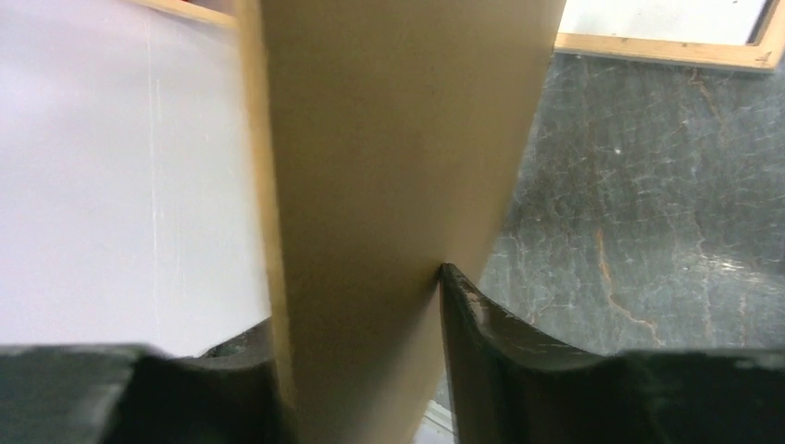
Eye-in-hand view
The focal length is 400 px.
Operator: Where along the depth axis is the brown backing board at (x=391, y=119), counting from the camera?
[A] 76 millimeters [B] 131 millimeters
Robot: A
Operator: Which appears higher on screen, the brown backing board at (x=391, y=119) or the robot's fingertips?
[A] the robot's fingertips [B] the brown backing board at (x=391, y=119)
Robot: B
